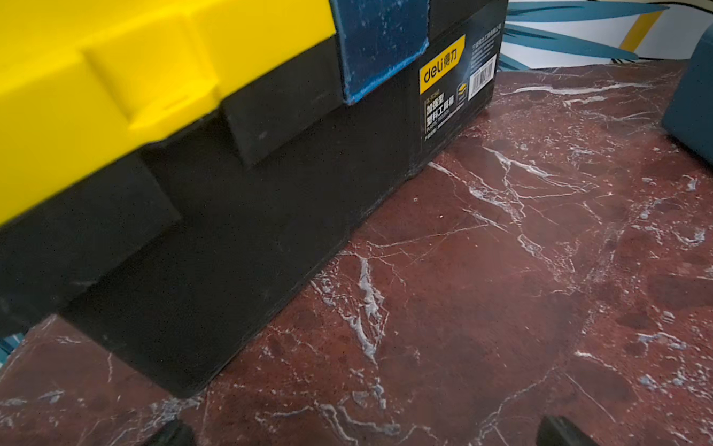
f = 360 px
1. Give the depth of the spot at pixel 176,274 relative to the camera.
Around 141 mm.
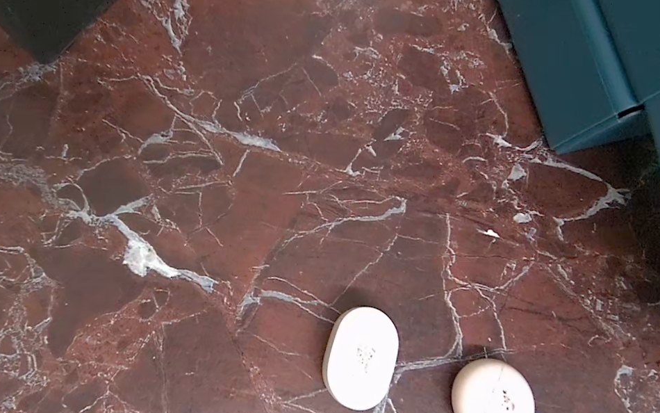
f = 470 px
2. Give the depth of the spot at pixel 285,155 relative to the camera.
Around 343 mm.
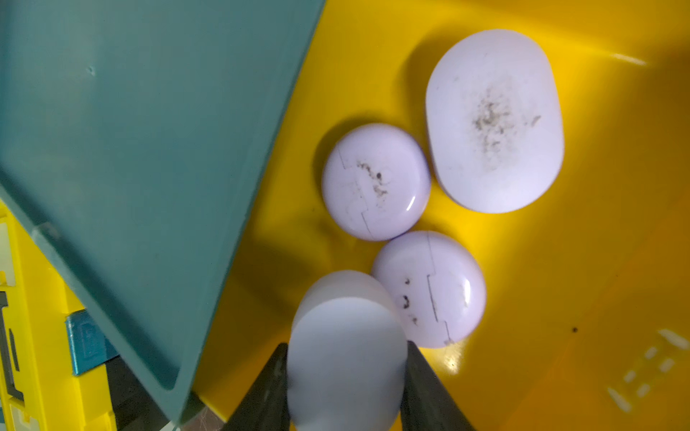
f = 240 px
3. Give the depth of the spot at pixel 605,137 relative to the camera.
Around 97 mm.
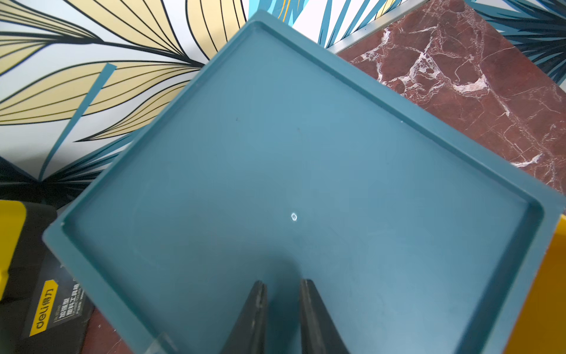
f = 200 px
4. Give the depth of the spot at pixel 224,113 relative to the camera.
Around 127 mm.
